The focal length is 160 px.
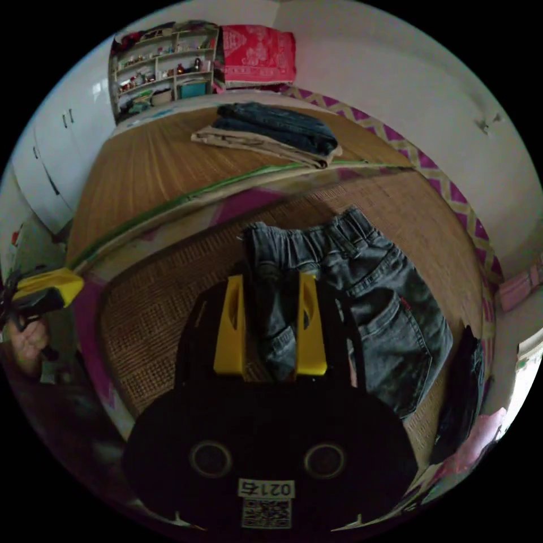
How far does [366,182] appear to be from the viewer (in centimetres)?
41.8

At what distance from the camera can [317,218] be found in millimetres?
289

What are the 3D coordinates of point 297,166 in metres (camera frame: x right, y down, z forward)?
(0.061, -0.278, 0.347)

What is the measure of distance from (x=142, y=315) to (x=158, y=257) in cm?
9.1

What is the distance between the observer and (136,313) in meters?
0.172

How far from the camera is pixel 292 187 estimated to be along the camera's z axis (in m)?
0.312

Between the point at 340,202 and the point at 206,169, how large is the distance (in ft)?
1.019

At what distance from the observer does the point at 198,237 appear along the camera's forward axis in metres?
0.230

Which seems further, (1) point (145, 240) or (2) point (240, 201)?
(2) point (240, 201)

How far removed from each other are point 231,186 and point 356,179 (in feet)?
1.274

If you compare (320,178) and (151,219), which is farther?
(320,178)

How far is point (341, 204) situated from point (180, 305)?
373 millimetres

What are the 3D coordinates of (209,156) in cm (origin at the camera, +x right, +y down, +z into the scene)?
(-15.5, -29.1, 31.0)

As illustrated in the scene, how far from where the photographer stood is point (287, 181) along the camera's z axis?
0.316 m

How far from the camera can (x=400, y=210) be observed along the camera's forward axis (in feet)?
1.305

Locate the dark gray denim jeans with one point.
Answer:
[361,306]

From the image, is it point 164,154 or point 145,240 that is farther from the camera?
point 164,154

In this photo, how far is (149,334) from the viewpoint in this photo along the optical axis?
0.547 ft
